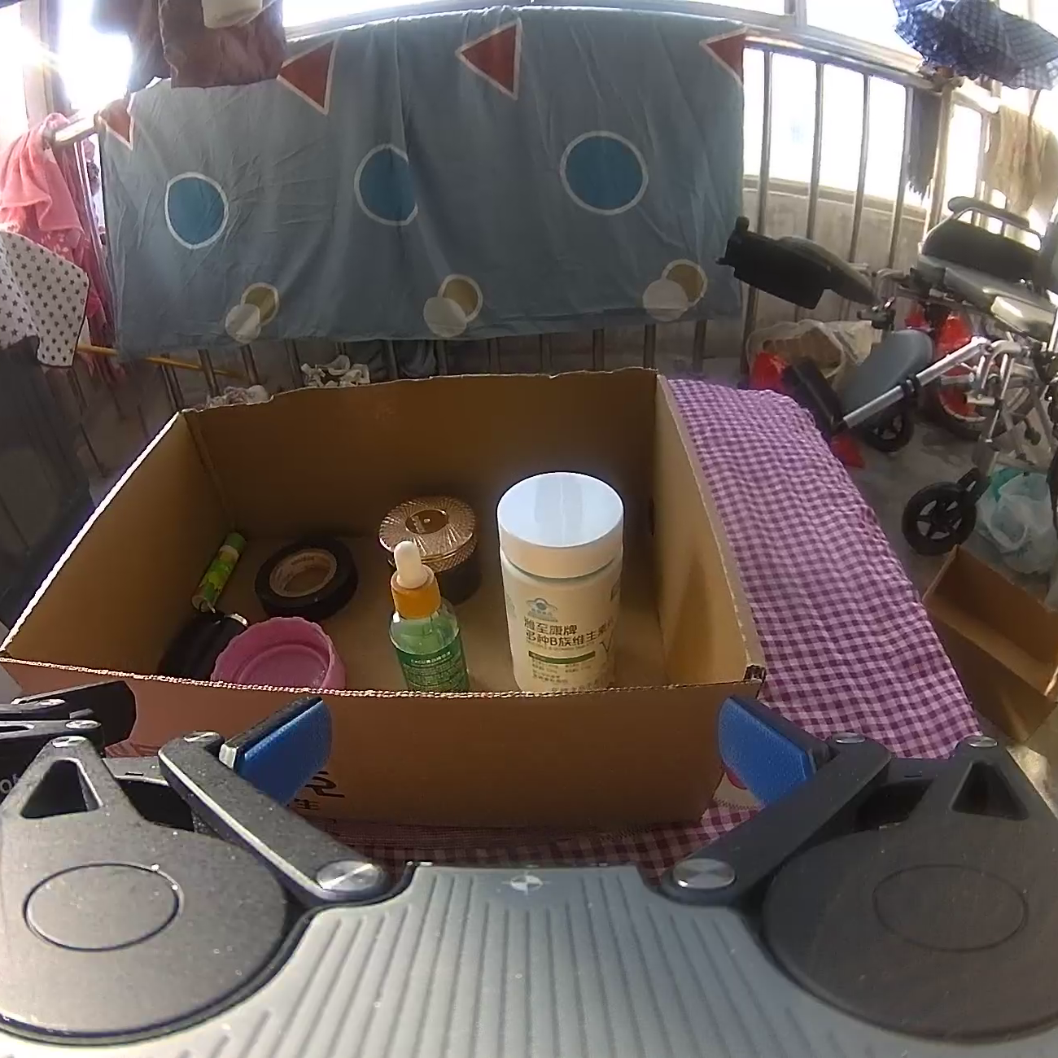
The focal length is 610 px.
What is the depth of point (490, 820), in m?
0.23
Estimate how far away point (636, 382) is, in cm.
31.6
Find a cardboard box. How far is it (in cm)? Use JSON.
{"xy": [312, 461], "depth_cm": 35.0}
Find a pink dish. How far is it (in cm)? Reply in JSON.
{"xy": [280, 652], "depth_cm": 30.3}
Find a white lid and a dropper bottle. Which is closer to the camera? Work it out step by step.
White lid: at (561, 523), depth: about 22.6 cm
Dropper bottle: at (425, 626), depth: about 25.0 cm
Compare the depths: 22.6 < 25.0
Answer: white lid
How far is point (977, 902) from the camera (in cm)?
4.2
